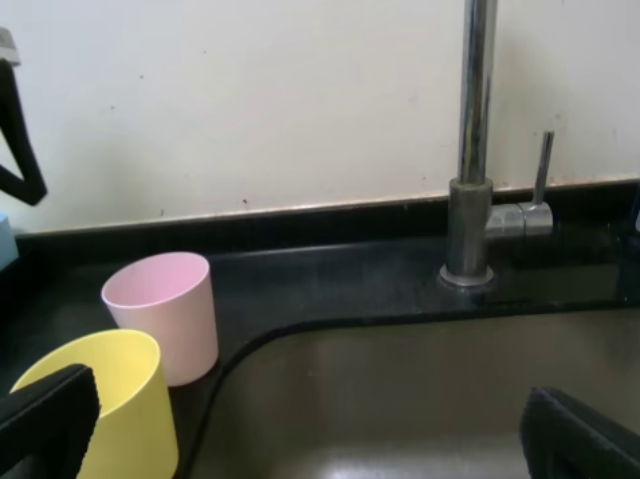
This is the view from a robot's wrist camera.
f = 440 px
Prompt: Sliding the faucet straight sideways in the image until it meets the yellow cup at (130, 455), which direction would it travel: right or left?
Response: Left

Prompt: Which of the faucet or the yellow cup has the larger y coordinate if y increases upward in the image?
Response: The faucet

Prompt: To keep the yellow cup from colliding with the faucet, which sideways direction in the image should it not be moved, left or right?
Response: Right

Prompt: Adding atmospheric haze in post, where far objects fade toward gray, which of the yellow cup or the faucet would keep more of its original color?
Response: The yellow cup

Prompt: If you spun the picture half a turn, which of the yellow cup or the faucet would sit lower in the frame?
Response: The faucet

